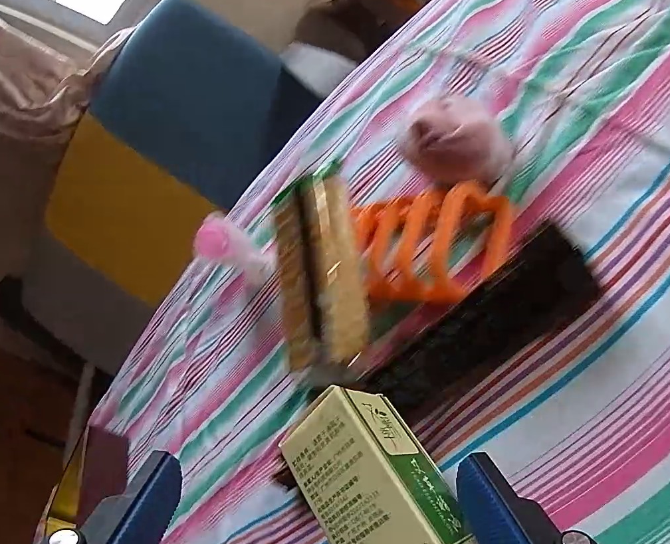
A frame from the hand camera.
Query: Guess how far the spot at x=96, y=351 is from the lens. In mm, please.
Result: Close to 1205mm.
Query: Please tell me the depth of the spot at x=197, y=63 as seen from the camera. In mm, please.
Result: 833mm or so.
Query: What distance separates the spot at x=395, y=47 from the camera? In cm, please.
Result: It's about 36.3cm away.
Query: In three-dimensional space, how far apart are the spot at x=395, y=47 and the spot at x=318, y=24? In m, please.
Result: They're about 0.889m apart.
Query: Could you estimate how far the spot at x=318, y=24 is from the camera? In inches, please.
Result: The depth is 42.2in.
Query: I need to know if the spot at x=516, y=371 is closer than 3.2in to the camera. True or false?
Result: False
